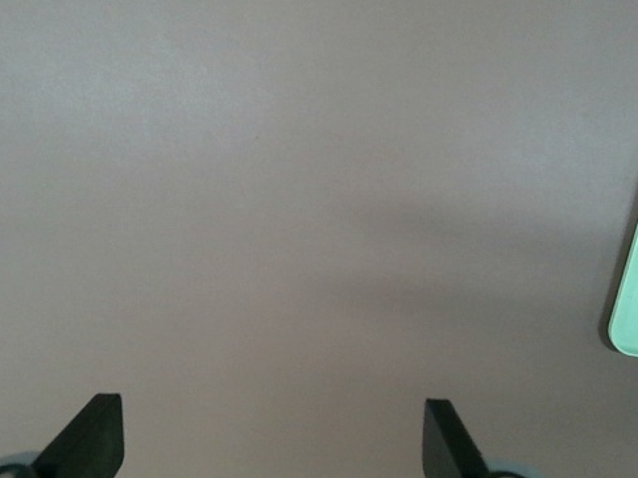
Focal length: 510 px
Q1. For this image, determine the depth of the surface at (75,269). Use cm.
A1. 59.6 cm

Q2. Range to the surface at (596,366)? Use cm.
A2. 64.2 cm

Q3. Determine the distance from the surface at (525,436) to the surface at (330,332). Use cm.
A3. 28.6 cm

Q4. Please tell me the depth of the surface at (525,436) as seen from the camera. Use cm.
A4. 65.3 cm

Q5. So how far away from us is the surface at (194,104) in this picture? Use cm.
A5. 57.1 cm

